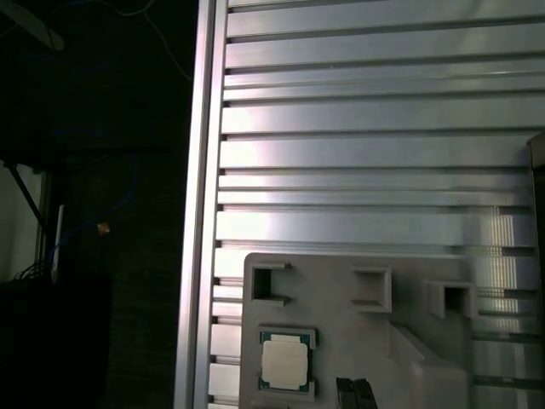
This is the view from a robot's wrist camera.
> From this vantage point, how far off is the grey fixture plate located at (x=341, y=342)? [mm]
336 millimetres, roughly.
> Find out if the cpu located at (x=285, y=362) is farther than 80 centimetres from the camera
No.
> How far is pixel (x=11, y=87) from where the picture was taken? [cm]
Approximately 138.5 centimetres.
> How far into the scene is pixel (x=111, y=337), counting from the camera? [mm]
1262 millimetres, roughly.
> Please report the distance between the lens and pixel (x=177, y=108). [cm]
134.9 centimetres or so.
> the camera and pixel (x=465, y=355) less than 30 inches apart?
Yes.
